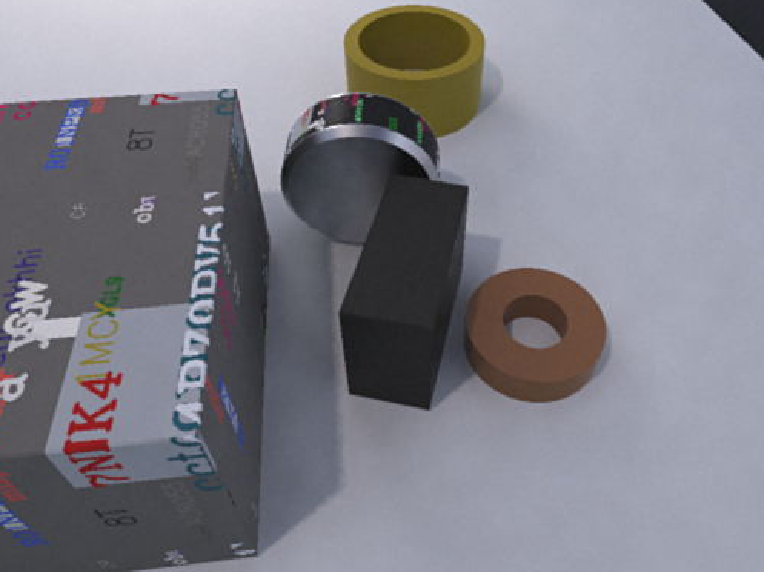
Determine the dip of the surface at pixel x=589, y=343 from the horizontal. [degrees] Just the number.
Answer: 0
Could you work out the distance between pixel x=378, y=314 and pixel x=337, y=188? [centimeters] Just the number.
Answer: 10.2
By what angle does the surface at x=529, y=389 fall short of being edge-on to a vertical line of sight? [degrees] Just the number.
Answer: 0
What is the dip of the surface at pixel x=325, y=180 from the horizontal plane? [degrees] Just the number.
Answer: 90
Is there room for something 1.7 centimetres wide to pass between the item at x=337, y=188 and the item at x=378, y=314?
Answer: No
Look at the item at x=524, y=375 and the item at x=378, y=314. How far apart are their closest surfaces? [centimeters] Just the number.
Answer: 0.8
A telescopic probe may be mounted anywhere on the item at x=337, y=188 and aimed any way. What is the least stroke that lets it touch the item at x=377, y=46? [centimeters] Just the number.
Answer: 6.3
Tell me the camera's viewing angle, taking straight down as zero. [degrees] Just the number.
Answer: 39
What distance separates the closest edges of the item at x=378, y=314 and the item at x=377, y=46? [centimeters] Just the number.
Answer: 10.8
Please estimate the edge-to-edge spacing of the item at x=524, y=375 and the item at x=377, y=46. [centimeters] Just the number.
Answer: 13.7
